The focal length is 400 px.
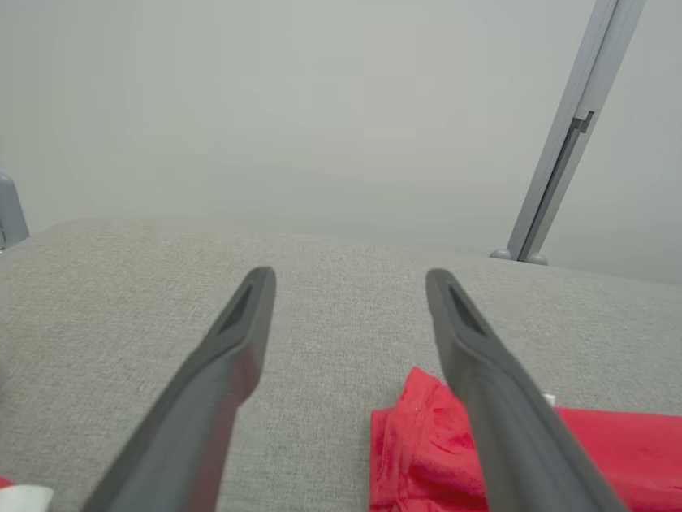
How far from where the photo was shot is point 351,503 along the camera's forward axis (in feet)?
0.614

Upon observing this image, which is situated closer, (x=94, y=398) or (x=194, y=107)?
(x=94, y=398)

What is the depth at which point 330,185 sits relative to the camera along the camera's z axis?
70.7 centimetres

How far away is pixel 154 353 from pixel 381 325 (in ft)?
0.508

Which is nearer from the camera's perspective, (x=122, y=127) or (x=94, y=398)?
(x=94, y=398)

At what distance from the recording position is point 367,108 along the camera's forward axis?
63.5 centimetres

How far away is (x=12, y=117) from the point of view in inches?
27.97

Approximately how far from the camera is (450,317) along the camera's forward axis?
0.085m

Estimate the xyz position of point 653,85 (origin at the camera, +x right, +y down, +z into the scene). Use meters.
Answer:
(0.473, -0.259, 0.568)

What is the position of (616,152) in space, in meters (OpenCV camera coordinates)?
(0.450, -0.169, 0.623)

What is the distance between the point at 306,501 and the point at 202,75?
638mm

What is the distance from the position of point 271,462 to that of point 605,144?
685 millimetres

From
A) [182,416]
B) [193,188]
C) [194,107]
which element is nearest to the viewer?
[182,416]

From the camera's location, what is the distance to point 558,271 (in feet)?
1.408

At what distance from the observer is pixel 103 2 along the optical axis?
601 millimetres

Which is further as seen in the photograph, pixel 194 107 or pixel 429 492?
pixel 194 107

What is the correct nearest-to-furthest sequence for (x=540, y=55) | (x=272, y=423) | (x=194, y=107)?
(x=272, y=423), (x=540, y=55), (x=194, y=107)

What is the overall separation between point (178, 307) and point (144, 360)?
0.054m

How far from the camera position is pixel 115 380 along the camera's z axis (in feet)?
0.782

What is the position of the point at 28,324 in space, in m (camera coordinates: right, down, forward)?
(-0.214, 0.047, 0.277)

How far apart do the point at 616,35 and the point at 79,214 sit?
38.24 inches

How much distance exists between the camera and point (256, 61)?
620mm

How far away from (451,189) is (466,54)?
0.696ft
